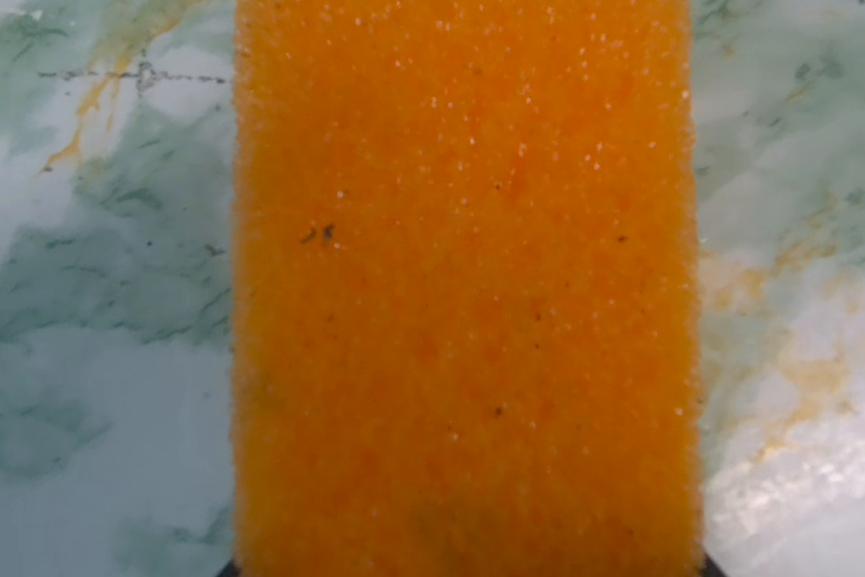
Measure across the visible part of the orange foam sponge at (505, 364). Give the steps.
Real span ≈ 6.7 cm
Edge pixels: (233, 366), (699, 363)
Apparent span = √((699 − 233)² + (366 − 363)²) = 466 px
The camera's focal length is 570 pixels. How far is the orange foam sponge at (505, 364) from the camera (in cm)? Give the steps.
Distance from the camera = focal length × real span / apparent span = 570 × 6.7 / 466 = 8.2 cm
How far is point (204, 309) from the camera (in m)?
0.111
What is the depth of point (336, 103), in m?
0.086
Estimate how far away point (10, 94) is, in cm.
11.8
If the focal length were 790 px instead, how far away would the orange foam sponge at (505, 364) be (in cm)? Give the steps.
Distance from the camera = focal length × real span / apparent span = 790 × 6.7 / 466 = 11.4 cm
